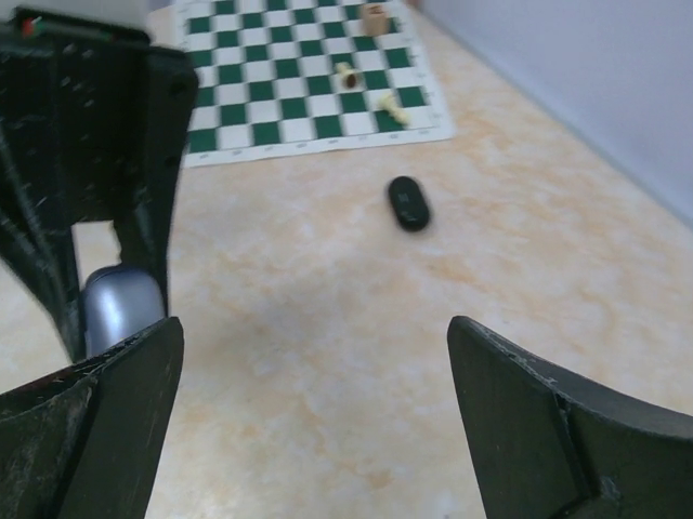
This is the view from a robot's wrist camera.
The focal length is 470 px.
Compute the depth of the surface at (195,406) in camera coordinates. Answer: About 39.3 cm.
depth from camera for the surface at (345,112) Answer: 57.5 cm, roughly.
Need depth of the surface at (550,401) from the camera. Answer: The camera is 8.5 cm from the surface at (550,401).
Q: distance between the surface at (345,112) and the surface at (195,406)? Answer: Just about 37.7 cm.
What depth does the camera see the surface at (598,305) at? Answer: Close to 46.3 cm.
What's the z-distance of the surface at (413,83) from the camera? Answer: 60.8 cm, roughly.
